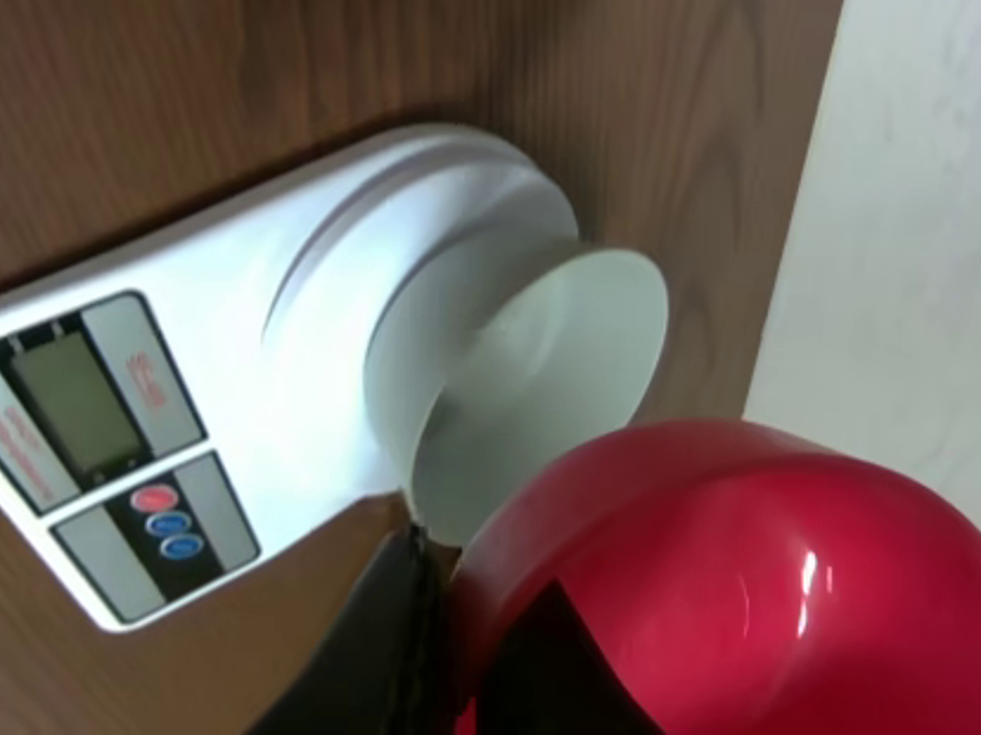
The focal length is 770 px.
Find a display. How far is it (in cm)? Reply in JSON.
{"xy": [60, 371], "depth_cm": 21.5}
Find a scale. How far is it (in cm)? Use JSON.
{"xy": [363, 335], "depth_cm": 25.7}
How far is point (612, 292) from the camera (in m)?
0.286
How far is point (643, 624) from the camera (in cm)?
10.0
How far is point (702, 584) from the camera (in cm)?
10.1
